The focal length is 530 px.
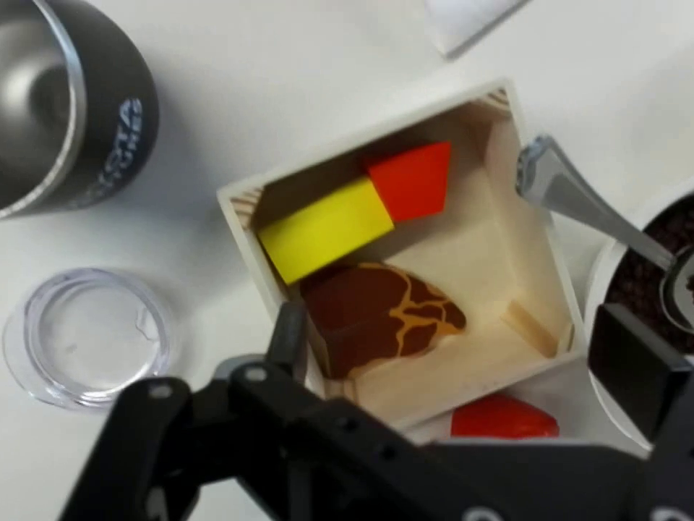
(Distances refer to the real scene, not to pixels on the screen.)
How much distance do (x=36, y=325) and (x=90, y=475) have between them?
229 mm

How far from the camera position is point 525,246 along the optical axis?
0.887 ft

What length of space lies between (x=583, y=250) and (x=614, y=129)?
0.221 feet

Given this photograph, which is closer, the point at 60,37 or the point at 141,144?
the point at 60,37

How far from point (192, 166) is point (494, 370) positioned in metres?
0.182

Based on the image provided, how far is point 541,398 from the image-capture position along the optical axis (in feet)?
1.053

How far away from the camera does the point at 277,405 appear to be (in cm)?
10.3

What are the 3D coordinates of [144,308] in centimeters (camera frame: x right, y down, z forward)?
(-10.9, 2.6, 28.4)

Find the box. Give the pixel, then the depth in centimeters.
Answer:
[467, 249], 29.3 centimeters

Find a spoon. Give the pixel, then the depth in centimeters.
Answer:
(592, 205), 22.3 centimeters

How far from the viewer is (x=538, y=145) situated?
0.197m

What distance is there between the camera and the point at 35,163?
23.1 centimetres

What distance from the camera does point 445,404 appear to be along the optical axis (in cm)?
24.7

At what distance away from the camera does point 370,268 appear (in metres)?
0.279

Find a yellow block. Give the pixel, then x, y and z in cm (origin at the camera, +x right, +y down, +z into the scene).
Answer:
(328,229), at (-0.9, -1.5, 25.2)

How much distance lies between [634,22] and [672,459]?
0.263 meters

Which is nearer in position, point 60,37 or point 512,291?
point 60,37

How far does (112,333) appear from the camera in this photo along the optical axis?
28.5cm

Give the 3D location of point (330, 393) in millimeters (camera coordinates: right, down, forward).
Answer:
(-9, 71, 282)

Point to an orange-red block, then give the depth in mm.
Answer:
(413,181), 244 mm
